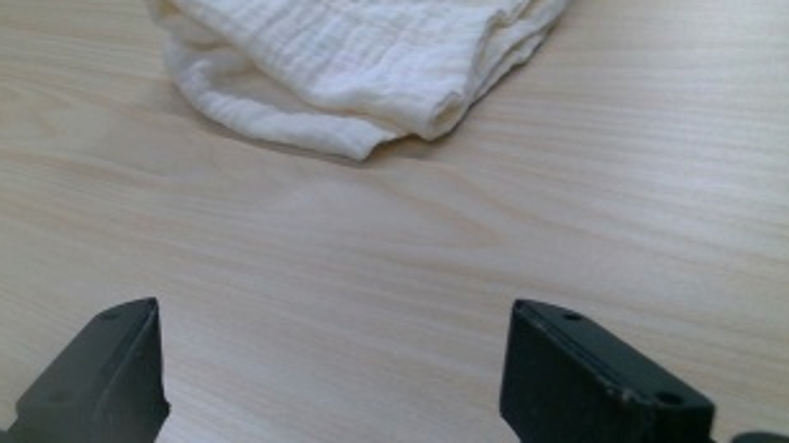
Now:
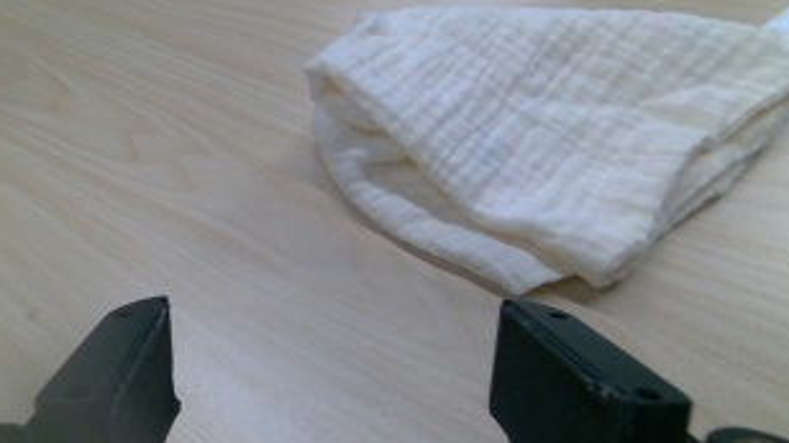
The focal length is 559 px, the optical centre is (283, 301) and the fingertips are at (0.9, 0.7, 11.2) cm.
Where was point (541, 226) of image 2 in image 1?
[369, 91]
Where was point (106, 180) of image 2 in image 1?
out of view
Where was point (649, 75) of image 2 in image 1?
out of view
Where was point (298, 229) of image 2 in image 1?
[158, 147]
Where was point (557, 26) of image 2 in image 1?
out of view
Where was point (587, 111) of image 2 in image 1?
[404, 8]
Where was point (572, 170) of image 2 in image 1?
[396, 54]
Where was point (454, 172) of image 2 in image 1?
[288, 62]
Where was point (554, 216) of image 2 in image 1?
[380, 83]
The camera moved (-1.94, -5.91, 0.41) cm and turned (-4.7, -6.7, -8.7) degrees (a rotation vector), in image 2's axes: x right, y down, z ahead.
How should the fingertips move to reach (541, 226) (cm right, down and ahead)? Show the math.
Match in image 1: (369, 91)
Lens distortion: small
Corrected for the turn = (369, 91) rotated by (4.7, 6.7, 8.7) degrees = (478, 52)
Parallax in y = 52 − 226 = -174 px
Pixels from centre = 52 − 301 = -249 px
Depth = (focal length × move down − pixels from centre × move ahead) ÷ parallax = (559 × (-5.91) − (-249) × 0.41) ÷ (-174) = (-3303.69 − (-102.09)) ÷ (-174) = -3201.6 ÷ (-174) = 18.4 cm
Right of the camera = (x − centre x) × depth ÷ focal length = (541 − 283) × 18.4 ÷ 559 = 8.5 cm
Down from the camera = (y − centre y) × depth ÷ focal length = (226 − 301) × 18.4 ÷ 559 = -2.5 cm
Offset = (right, down, depth) − fingertips = (8.5, -2.5, 18.4) − (0.9, 0.7, 11.2) = (7.6, -3.2, 7.2) cm
Would the fingertips close on that exact spot? no
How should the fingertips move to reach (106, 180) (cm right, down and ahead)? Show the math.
Match in image 1: out of view, so can't triangulate
Depth ≈ 26.8 cm
Right of the camera = (x − centre x) × depth ÷ focal length = (106 − 283) × 26.8 ÷ 559 = -8.5 cm
Down from the camera = (y − centre y) × depth ÷ focal length = (180 − 301) × 26.8 ÷ 559 = -5.8 cm
Offset = (right, down, depth) − fingertips = (-8.5, -5.8, 26.8) − (0.9, 0.7, 11.2) = (-9.4, -6.5, 15.6) cm
Would the fingertips close on that exact spot? no
